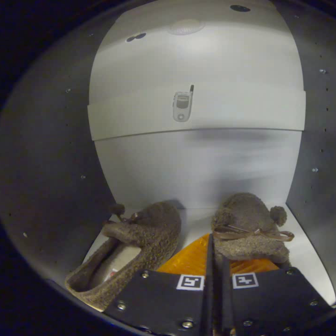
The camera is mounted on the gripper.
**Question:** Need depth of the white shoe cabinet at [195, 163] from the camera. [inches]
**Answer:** 8.9

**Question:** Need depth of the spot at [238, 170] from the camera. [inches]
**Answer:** 8.3

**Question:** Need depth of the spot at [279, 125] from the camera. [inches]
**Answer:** 6.4

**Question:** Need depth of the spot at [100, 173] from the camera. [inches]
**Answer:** 11.1

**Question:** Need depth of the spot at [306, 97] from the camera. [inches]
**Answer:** 4.9

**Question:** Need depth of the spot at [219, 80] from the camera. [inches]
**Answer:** 6.4

